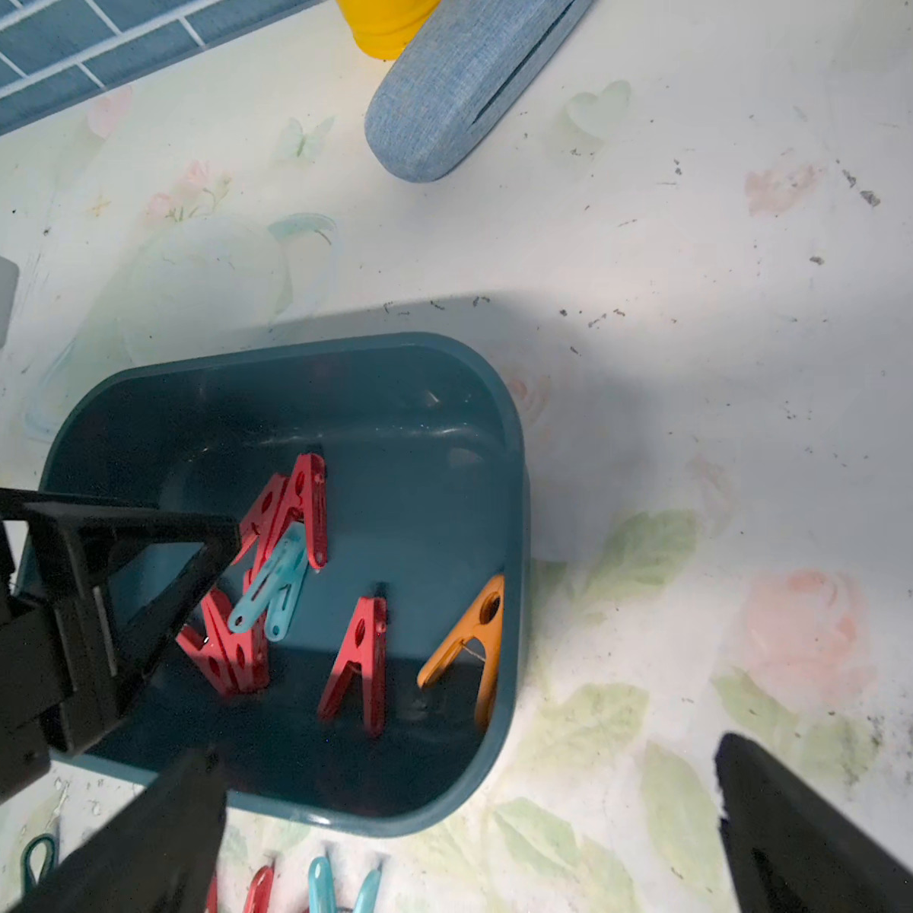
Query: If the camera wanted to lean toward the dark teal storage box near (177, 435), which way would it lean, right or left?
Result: left
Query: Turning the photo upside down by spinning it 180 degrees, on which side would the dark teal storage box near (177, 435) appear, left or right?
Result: right
